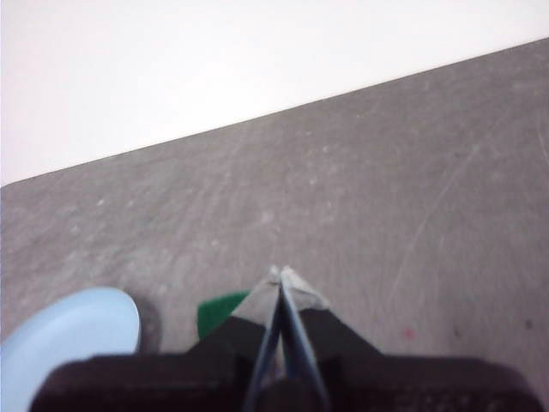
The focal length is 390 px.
For a straight-on approach to the plate located at 94,321, shift the end effector 219 millimetres left and 221 millimetres down.
Projected onto the approach axis, the distance from the fingertips to the plate located at 94,321 comes to 262 millimetres.
